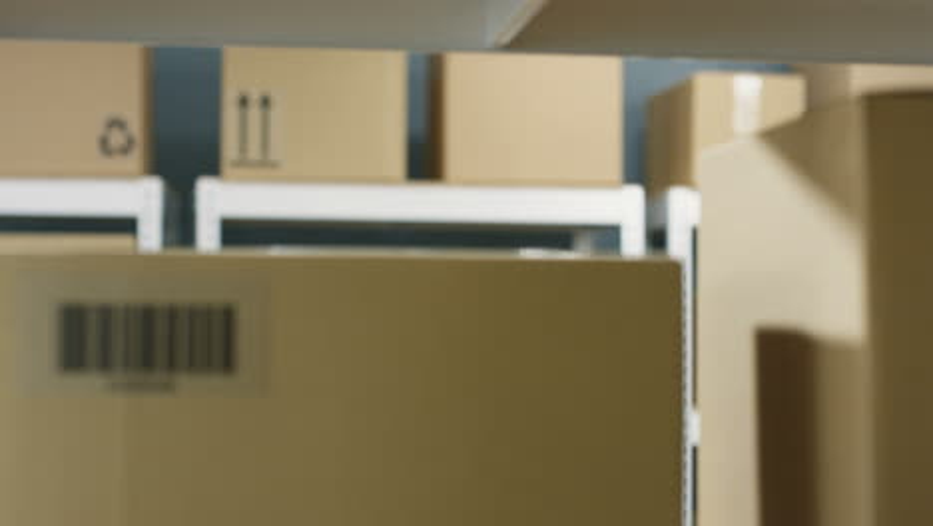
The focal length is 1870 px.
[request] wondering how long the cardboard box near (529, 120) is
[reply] about 0.38 m
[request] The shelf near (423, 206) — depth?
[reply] about 3.85 m
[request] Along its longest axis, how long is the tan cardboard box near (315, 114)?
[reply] about 0.38 m
